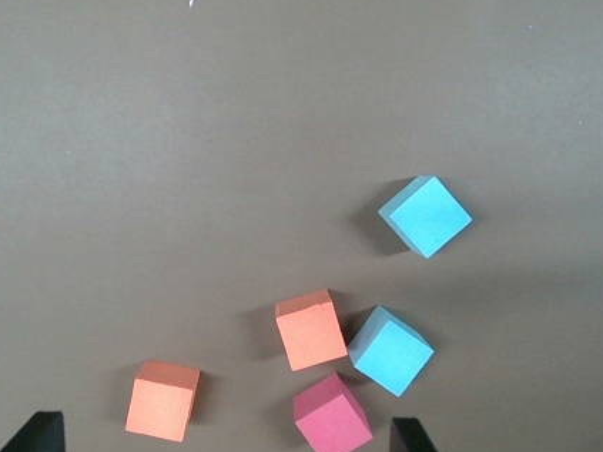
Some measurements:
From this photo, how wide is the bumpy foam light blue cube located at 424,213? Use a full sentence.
For the bumpy foam light blue cube located at 424,213, the width is 6.4 centimetres.
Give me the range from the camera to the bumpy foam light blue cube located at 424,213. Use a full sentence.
From the lens, the bumpy foam light blue cube located at 424,213 is about 54.4 centimetres away.
